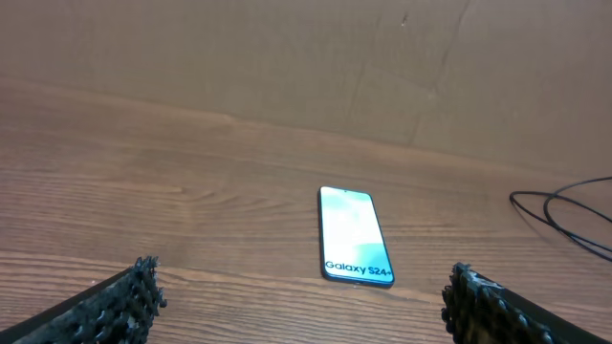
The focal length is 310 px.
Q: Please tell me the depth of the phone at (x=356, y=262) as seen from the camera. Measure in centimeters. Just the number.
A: 32.1
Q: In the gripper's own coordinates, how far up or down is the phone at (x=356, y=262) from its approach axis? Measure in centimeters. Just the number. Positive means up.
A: -15.2
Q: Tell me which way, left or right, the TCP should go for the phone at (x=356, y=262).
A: right
